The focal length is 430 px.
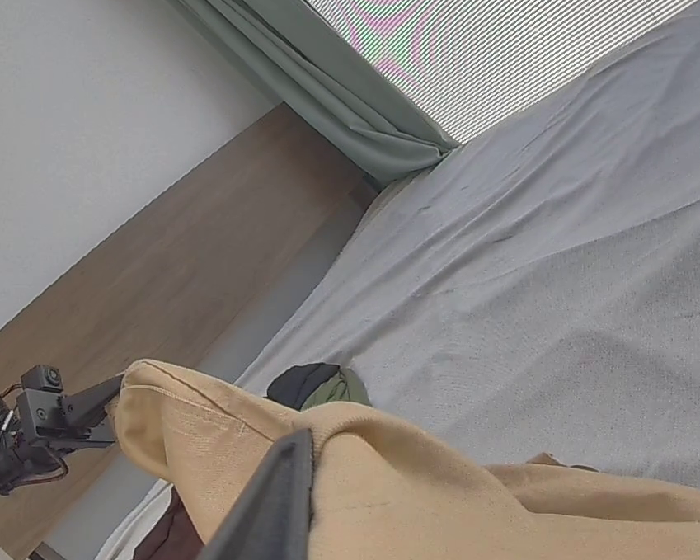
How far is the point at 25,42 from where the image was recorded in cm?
95.2

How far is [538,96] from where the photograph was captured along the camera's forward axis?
1094 millimetres

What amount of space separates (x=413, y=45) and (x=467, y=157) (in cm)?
39.9

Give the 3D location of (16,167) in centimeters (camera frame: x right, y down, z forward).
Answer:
(-87.3, -26.9, 89.7)

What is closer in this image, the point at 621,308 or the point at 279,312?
the point at 621,308

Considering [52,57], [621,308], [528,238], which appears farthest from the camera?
[52,57]

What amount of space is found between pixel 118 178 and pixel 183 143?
242mm

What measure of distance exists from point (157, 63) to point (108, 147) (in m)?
0.38

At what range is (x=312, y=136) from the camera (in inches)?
56.02

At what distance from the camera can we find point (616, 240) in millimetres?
432

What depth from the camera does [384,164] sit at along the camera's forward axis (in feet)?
4.30

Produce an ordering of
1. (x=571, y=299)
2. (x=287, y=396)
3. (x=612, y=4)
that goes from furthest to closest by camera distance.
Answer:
(x=612, y=4)
(x=287, y=396)
(x=571, y=299)

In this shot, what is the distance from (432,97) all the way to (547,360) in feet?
3.50

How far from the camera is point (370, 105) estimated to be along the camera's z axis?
4.113 ft

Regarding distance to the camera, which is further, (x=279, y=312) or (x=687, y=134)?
(x=279, y=312)

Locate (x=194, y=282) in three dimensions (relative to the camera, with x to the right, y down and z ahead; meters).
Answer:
(-0.407, 0.013, 1.080)

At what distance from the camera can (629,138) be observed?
1.777 feet

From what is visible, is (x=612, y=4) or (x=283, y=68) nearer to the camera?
(x=612, y=4)

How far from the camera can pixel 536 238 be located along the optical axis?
1.846 feet

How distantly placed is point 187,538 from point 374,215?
1.01 meters

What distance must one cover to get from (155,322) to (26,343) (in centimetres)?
31.2

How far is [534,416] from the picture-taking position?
36.1 cm

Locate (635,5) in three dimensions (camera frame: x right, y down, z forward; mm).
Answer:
(730, -644, 813)
